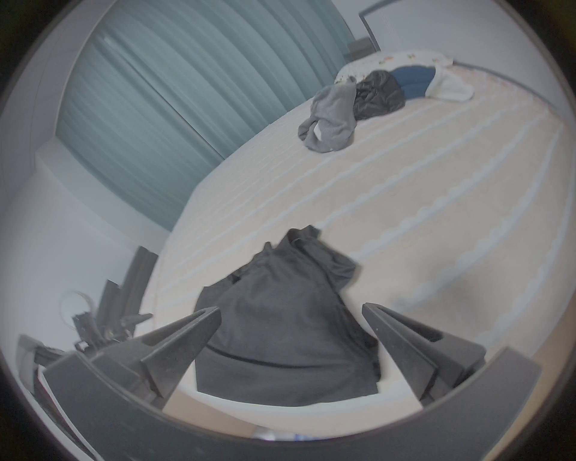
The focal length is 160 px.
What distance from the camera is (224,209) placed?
530 millimetres

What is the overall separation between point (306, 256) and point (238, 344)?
0.164 m

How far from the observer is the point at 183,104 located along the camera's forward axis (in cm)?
100.0

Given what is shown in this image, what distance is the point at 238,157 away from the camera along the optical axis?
962 mm

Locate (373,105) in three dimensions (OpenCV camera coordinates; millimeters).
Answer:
(225, -331, 309)

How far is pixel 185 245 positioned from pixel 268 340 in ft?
2.026

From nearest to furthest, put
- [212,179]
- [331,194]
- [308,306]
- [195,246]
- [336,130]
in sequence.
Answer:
1. [308,306]
2. [331,194]
3. [336,130]
4. [195,246]
5. [212,179]

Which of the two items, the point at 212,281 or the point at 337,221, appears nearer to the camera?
the point at 337,221

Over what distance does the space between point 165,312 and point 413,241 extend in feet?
2.245

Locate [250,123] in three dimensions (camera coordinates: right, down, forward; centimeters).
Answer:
(-34.2, -98.7, 124.0)

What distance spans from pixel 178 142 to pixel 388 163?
181.3 centimetres

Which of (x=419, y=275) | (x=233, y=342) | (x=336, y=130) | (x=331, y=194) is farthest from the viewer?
(x=336, y=130)

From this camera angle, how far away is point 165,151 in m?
1.283

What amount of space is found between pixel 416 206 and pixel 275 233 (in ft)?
0.766

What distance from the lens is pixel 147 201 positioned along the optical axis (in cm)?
168.2

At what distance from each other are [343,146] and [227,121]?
4.490ft

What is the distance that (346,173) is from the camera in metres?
0.274

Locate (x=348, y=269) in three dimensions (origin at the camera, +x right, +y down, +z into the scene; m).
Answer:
(0.071, 0.045, 0.173)

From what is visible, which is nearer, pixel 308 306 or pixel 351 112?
pixel 308 306

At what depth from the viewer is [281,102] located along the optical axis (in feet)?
3.700

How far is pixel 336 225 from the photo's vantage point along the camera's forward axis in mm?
227

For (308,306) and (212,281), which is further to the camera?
(212,281)

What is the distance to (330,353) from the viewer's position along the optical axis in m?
0.130
